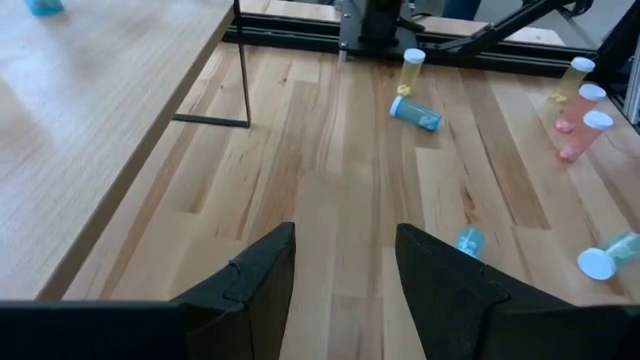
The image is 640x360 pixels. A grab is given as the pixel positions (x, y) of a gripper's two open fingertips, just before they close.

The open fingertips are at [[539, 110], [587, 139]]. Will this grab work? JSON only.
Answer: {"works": false, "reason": "finger_hits_object"}

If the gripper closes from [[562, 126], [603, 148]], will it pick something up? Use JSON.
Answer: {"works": true}

